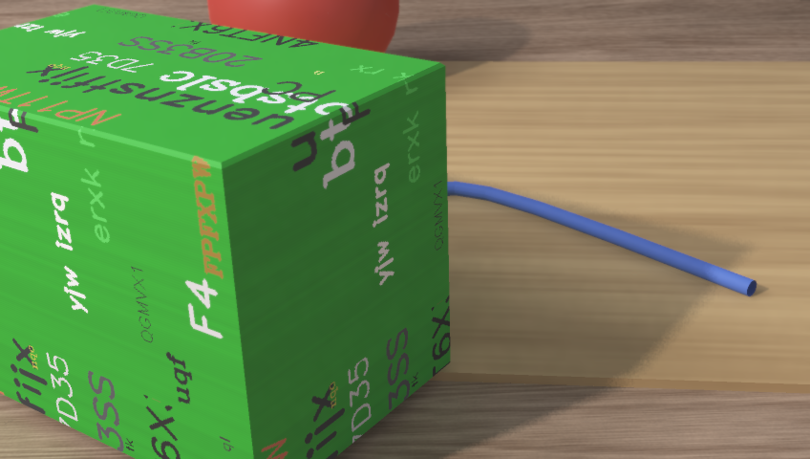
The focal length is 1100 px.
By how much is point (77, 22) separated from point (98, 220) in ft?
0.289

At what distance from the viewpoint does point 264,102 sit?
0.221 m

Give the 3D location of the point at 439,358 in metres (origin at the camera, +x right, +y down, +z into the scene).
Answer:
(0.009, 0.031, 0.270)

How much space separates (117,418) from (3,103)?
7.1 centimetres

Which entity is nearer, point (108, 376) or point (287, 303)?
point (287, 303)

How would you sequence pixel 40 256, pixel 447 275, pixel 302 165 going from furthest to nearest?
pixel 447 275 → pixel 40 256 → pixel 302 165

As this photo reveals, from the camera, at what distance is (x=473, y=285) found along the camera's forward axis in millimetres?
313

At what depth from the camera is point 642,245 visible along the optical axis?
0.324 metres

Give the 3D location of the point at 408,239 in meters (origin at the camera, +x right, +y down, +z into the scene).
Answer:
(0.001, 0.002, 0.246)

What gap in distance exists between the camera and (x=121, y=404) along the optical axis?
238 millimetres

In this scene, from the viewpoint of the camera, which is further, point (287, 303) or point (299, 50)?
point (299, 50)

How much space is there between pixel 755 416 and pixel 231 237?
5.24 inches

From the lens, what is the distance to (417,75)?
0.773 feet

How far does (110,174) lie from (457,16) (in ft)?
1.348

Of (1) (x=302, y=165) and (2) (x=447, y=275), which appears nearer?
(1) (x=302, y=165)

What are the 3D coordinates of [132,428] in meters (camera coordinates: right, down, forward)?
(-0.059, 0.043, 0.240)

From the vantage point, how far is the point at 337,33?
1.444 ft

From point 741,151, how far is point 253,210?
9.84 inches

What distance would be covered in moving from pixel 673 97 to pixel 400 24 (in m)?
0.182

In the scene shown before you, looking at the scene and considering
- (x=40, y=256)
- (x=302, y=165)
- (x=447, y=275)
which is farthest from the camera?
(x=447, y=275)

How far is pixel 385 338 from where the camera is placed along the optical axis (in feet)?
0.812

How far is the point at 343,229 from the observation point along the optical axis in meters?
0.225

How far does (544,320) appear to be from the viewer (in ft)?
0.964
